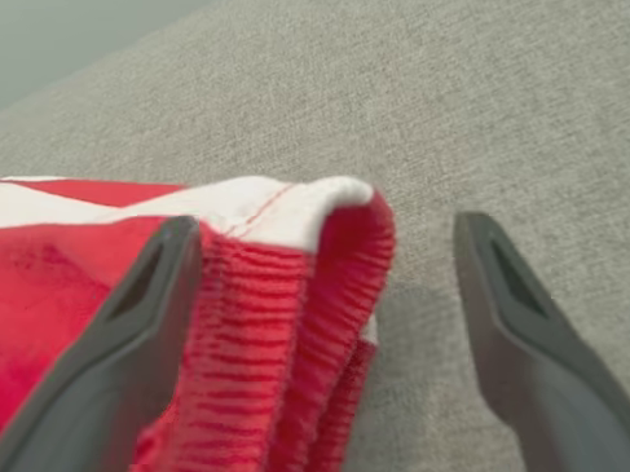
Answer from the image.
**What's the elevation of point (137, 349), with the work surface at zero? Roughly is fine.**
59 millimetres

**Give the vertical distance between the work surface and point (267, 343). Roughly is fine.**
33 millimetres

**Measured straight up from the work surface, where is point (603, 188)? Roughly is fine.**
0 millimetres

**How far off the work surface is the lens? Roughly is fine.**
114 millimetres

